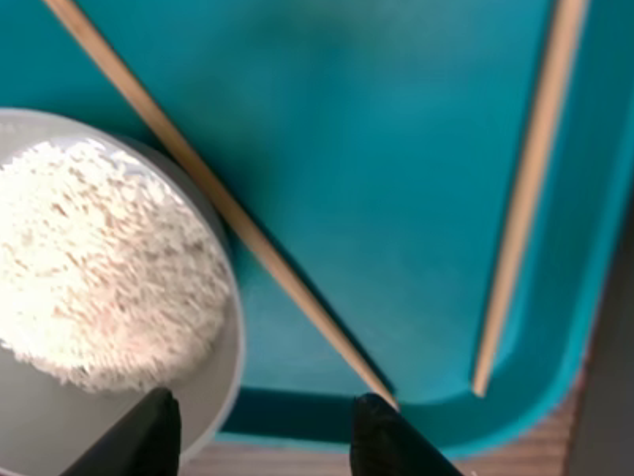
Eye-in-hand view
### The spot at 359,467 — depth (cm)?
Close to 9.2 cm.

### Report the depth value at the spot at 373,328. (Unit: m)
Around 0.191 m.

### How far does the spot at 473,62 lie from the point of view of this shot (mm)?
It's roughly 161 mm from the lens.

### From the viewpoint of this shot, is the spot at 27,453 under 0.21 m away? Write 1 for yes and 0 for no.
1

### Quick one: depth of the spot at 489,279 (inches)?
Looks like 7.3 in.

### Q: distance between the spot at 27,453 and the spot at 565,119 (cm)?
It's about 20.4 cm.

